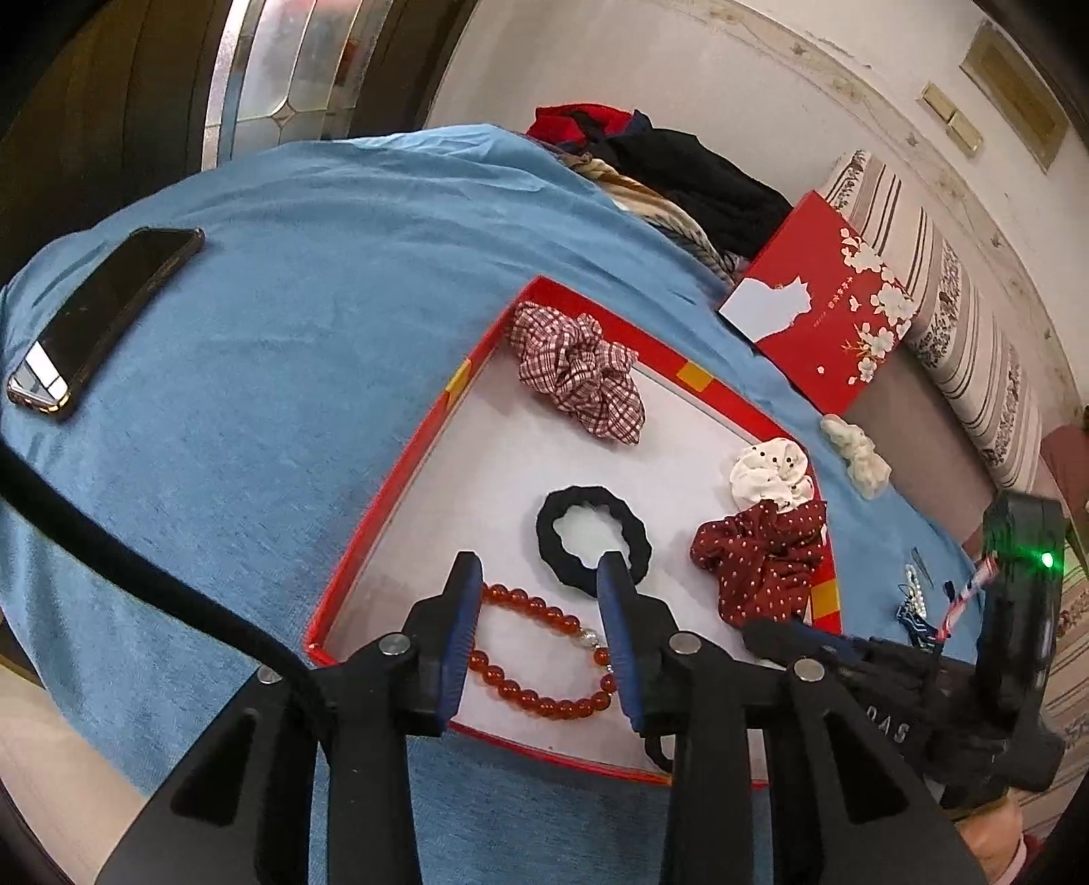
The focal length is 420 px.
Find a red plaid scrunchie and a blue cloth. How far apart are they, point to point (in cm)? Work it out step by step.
Red plaid scrunchie: at (565, 357), depth ~ 20.3 cm
Blue cloth: at (236, 434), depth ~ 14.4 cm
Offset across the image ~ 14.7 cm
Depth offset = 20.3 - 14.4 = 5.9 cm
Distance = sqrt(offset across the image**2 + depth offset**2) = sqrt(14.7**2 + 5.9**2) = 15.8 cm
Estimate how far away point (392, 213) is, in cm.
29.1
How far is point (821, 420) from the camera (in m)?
0.456
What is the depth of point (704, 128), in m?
0.616
